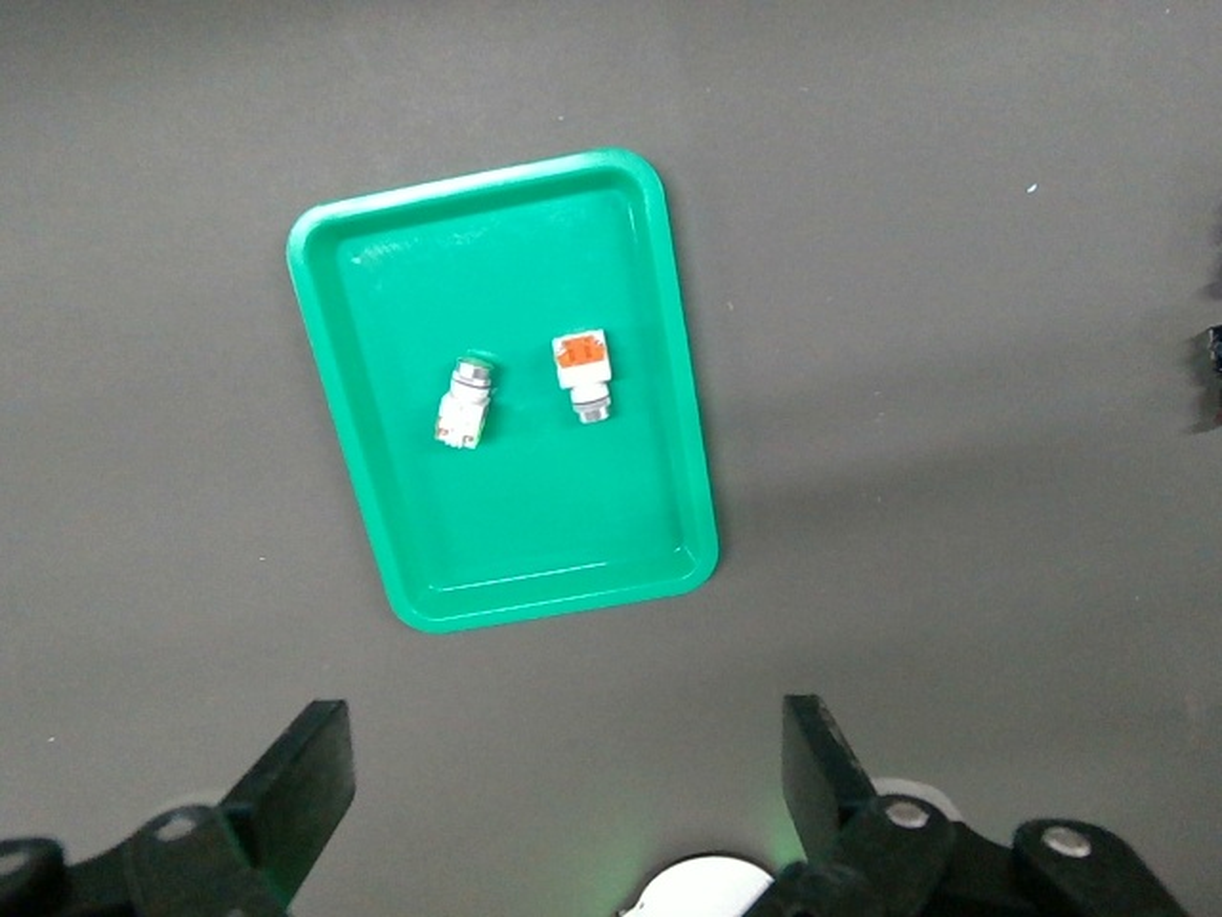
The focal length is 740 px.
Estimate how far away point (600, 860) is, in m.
0.699
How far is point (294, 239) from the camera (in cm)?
50.7
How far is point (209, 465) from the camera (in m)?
0.582
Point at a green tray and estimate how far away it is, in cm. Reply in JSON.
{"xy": [562, 516], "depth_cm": 59.4}
